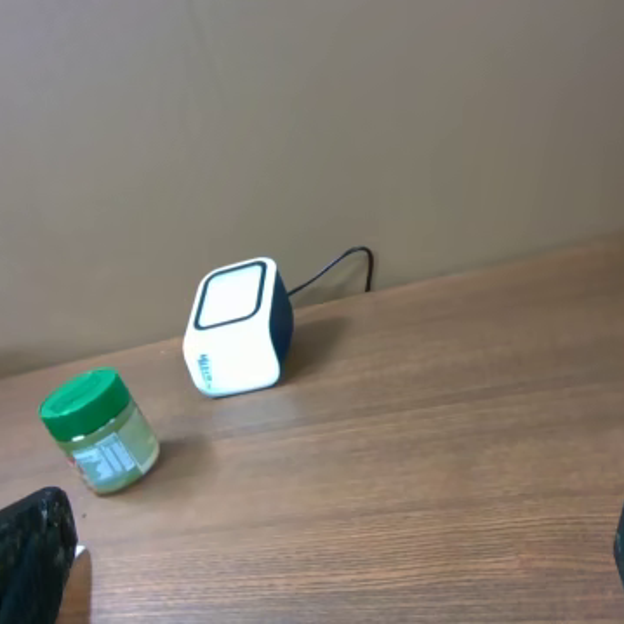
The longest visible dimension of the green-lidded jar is 9.6 centimeters.
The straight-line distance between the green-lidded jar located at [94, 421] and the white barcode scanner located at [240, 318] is 15.4 centimeters.
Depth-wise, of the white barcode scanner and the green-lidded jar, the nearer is the green-lidded jar.
